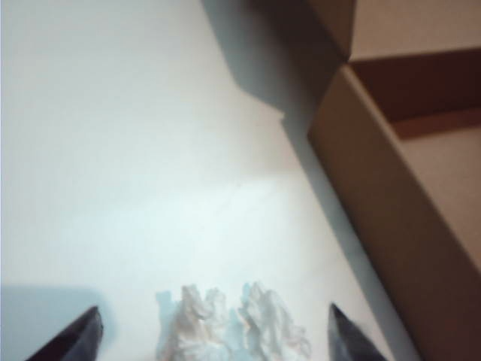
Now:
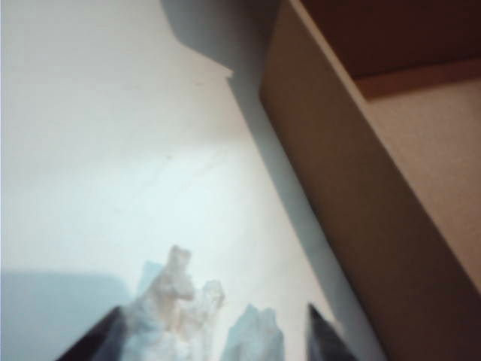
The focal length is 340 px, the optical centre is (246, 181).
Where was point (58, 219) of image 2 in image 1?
[159, 231]
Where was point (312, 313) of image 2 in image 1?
on the gripper
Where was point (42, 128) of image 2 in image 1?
[142, 159]
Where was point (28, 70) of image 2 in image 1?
[127, 111]
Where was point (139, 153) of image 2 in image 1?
[216, 181]
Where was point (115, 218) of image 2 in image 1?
[201, 232]
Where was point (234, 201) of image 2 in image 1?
[291, 221]
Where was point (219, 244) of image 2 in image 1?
[282, 256]
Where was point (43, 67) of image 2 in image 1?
[137, 109]
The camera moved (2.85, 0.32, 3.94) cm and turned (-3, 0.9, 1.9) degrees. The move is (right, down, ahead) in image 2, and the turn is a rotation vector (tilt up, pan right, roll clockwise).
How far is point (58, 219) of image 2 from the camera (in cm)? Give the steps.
In image 1: (159, 231)
Lens distortion: small
With the camera's turn undone = (159, 231) rotated by (3, -0.9, -1.9) degrees = (155, 216)
Parallax in x = 155 - 58 = 97 px
Pixels from centre = 155 - 246 = -91 px
Depth = (focal length × move right - pixels from centre × move ahead) / parallax = (340 × 2.85 - (-91) × 3.94) / 97 = (969 - (-358.54)) / 97 = 1327.54 / 97 = 13.7 cm
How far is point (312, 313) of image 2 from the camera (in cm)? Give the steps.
In image 1: it moves with the camera, so can't triangulate
Depth ≈ 9.1 cm
